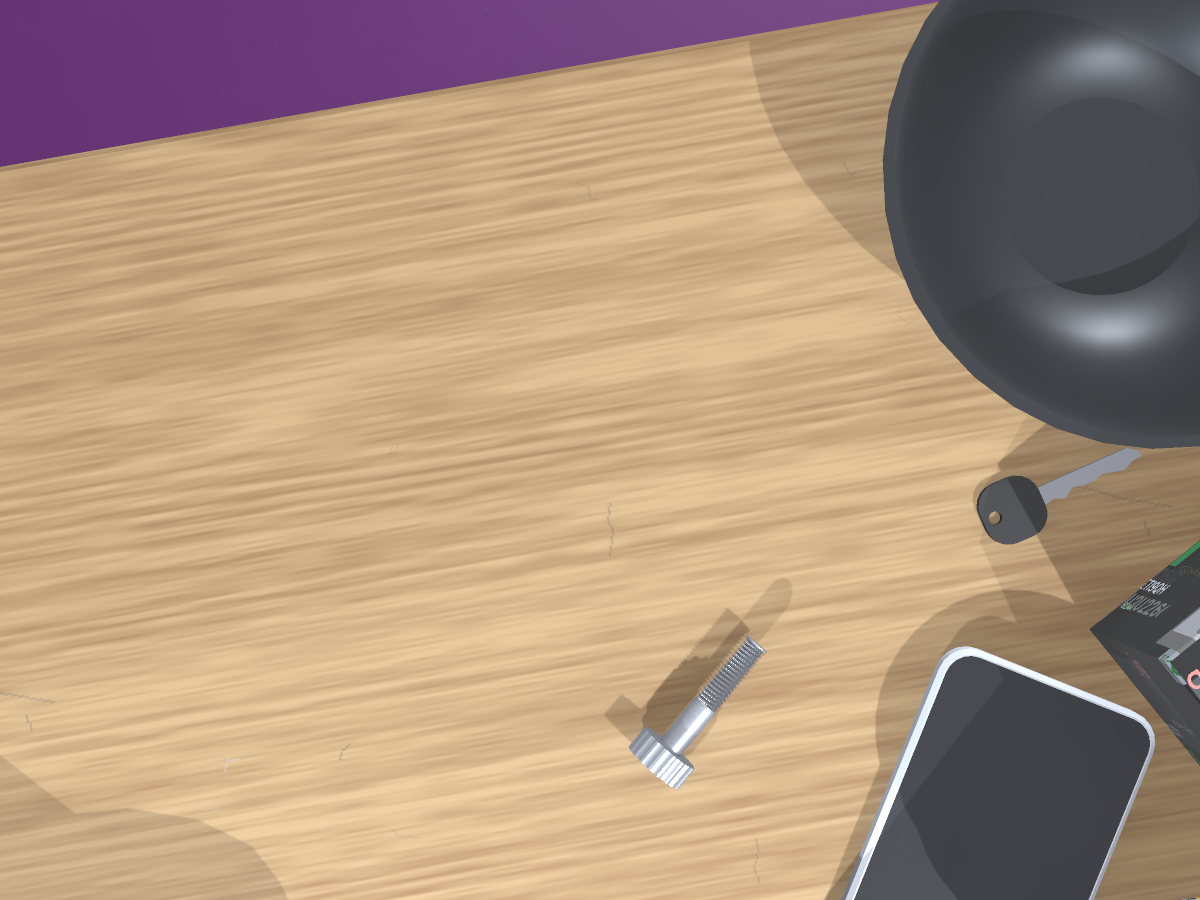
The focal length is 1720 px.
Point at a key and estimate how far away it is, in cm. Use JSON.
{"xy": [1032, 500], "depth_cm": 51.7}
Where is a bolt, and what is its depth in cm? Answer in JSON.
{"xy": [693, 720], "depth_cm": 50.8}
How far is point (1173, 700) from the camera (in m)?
0.480
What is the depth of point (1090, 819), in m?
0.513
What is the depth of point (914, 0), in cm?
124.4
